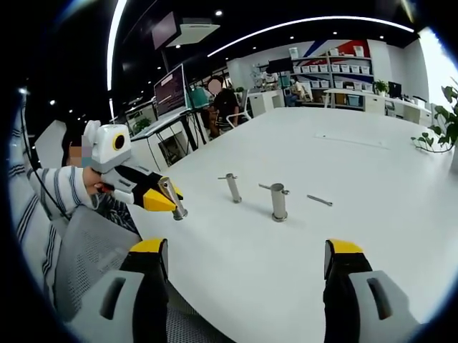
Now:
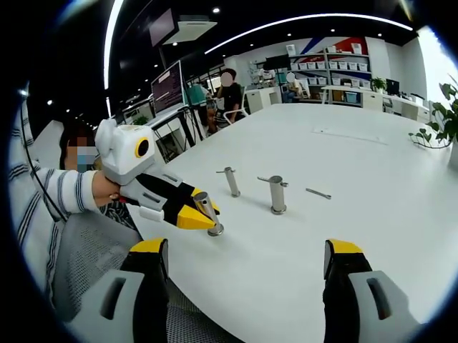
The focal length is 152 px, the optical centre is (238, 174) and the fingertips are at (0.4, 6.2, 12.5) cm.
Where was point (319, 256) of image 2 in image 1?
[320, 259]
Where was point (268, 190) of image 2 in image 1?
[270, 197]
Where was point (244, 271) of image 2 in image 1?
[243, 276]
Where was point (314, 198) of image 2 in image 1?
[315, 205]
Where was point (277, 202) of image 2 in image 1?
[278, 209]
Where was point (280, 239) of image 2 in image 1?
[280, 245]
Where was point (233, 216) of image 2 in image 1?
[234, 222]
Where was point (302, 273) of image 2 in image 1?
[302, 278]
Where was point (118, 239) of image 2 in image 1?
[119, 241]
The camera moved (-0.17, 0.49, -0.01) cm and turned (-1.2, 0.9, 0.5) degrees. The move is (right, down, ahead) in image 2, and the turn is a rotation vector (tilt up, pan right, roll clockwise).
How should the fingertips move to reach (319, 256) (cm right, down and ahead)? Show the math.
Same point in image 1: (320, 259)
Lens distortion: too large to triangulate
Depth by eye ~ 15.6 cm
Right of the camera ~ 10.5 cm
Down from the camera ~ 10.7 cm
Offset = (right, down, depth) - fingertips = (10.5, 10.7, 15.6) - (0.4, 6.2, 12.5) = (10.1, 4.5, 3.1) cm
Would closing now pinch that exact spot? no
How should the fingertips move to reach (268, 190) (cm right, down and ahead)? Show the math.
Same point in image 1: (270, 197)
Lens distortion: small
Without the rotation = (270, 197) rotated by (1.2, -0.9, -0.5) degrees = (268, 193)
Shift in y = 193 - 190 = 3 px, too small to triangulate
Depth by eye ~ 29.3 cm
Right of the camera = (x - centre x) * depth / focal length = (268 - 238) * 29.3 / 152 = 5.8 cm
Down from the camera = (y - centre y) * depth / focal length = (190 - 174) * 29.3 / 152 = 3.1 cm
Offset = (right, down, depth) - fingertips = (5.8, 3.1, 29.3) - (0.4, 6.2, 12.5) = (5.4, -3.1, 16.8) cm
Would closing now pinch that exact spot? no
